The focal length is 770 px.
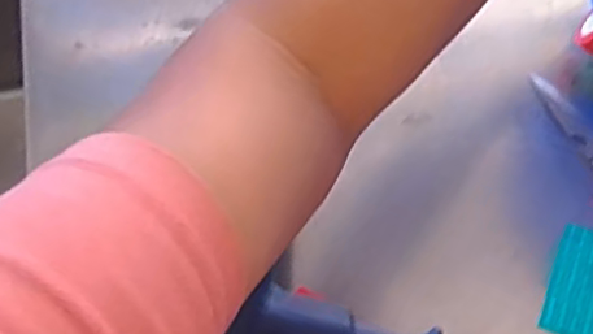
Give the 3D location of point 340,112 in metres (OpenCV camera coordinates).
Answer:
(0.020, -0.024, 0.340)

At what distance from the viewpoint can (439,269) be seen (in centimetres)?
85.2

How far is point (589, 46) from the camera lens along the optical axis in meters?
0.53

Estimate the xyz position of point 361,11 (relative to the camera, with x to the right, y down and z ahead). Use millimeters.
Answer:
(28, -66, 328)

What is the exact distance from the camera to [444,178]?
820 mm

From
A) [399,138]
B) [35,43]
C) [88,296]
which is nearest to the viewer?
[88,296]

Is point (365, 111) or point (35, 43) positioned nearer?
point (365, 111)

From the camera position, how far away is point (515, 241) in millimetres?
849

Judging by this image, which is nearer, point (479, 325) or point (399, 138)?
point (399, 138)

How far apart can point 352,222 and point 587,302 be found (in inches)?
12.12

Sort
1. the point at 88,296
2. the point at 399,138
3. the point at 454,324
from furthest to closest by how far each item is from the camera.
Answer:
the point at 454,324
the point at 399,138
the point at 88,296

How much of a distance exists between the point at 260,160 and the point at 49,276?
0.290ft

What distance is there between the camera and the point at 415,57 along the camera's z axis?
354 millimetres

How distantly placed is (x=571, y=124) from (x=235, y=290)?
376 millimetres

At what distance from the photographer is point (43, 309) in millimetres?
225

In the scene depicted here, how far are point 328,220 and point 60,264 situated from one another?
1.822 feet

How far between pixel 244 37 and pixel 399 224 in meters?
0.53

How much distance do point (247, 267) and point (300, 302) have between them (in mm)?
241

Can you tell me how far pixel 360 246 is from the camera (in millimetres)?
808

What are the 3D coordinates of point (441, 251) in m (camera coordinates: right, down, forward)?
(0.164, 0.095, 0.850)

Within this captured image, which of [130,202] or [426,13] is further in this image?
[426,13]

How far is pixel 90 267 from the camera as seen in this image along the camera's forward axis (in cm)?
23.5

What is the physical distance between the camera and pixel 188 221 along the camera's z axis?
0.846ft
